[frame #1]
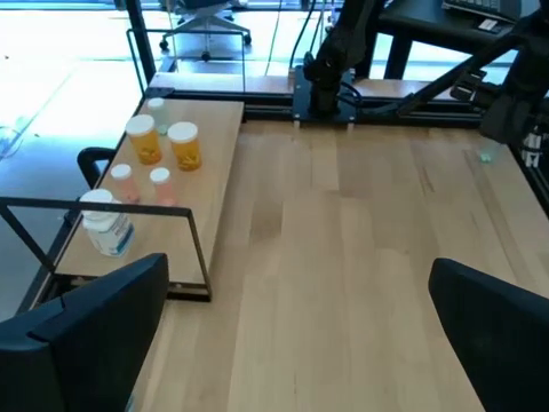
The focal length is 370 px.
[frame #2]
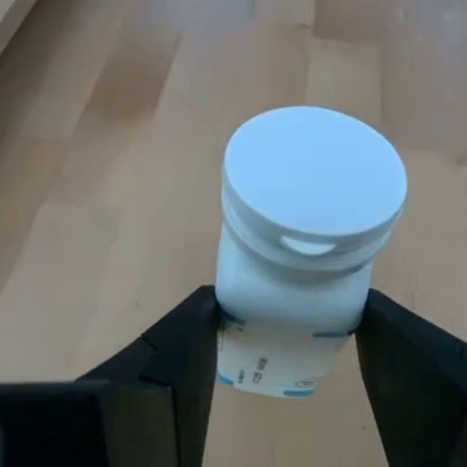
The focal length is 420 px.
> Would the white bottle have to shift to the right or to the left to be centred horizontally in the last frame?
left
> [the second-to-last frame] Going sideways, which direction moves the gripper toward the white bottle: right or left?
left
